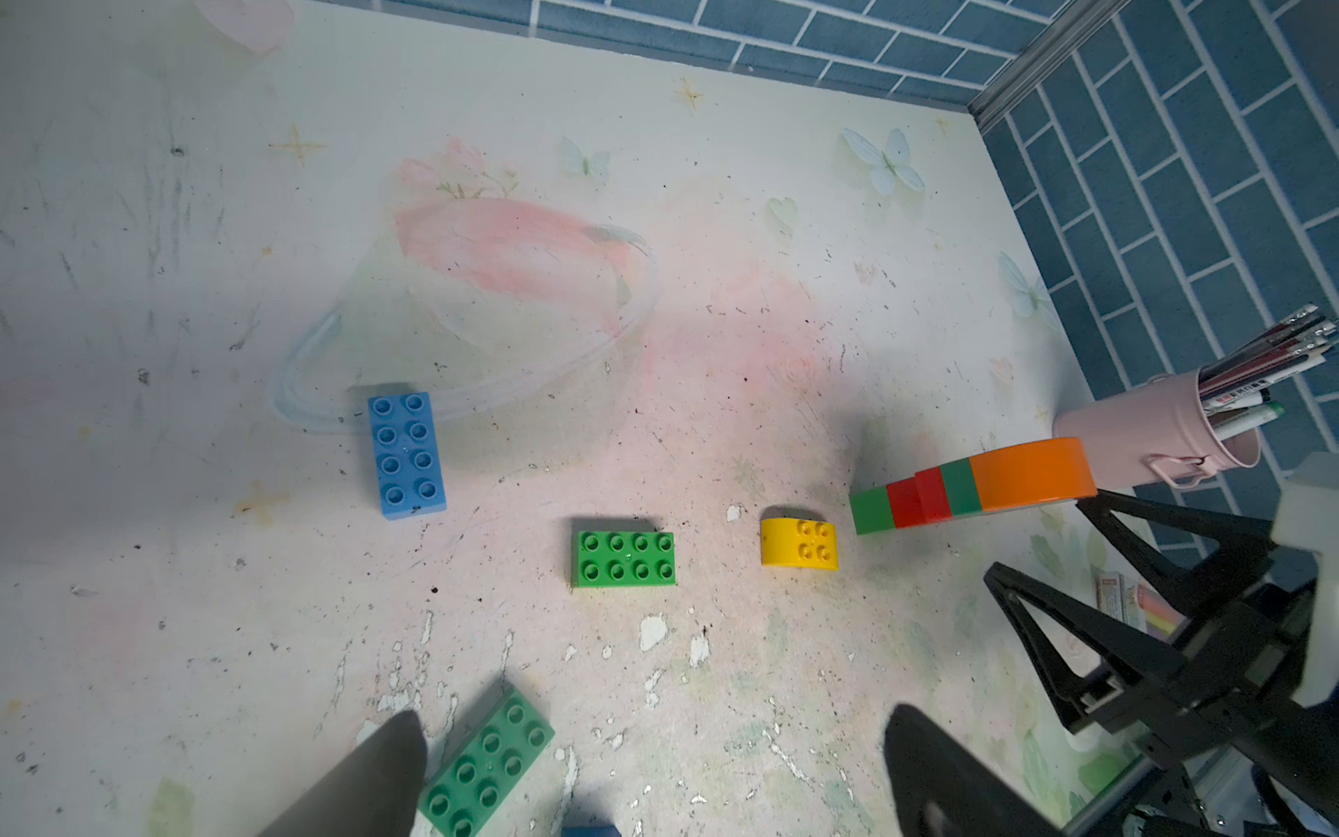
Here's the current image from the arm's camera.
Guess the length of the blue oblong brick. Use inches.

2.5 inches

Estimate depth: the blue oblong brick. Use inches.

10.3 inches

